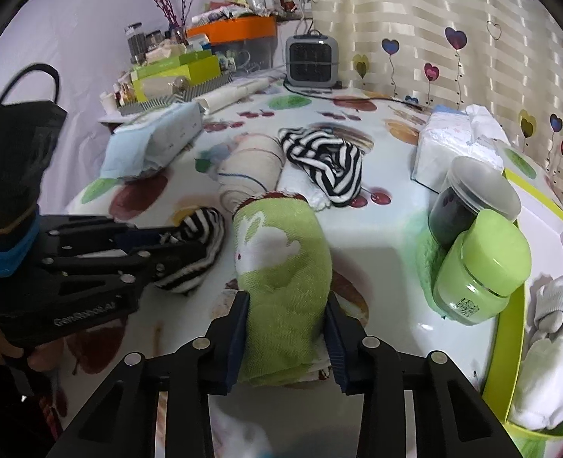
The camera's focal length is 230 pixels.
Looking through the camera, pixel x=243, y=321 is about 9.7 centimetres away.
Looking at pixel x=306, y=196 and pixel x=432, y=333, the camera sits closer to pixel x=432, y=333.
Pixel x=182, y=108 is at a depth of 27.3 centimetres.
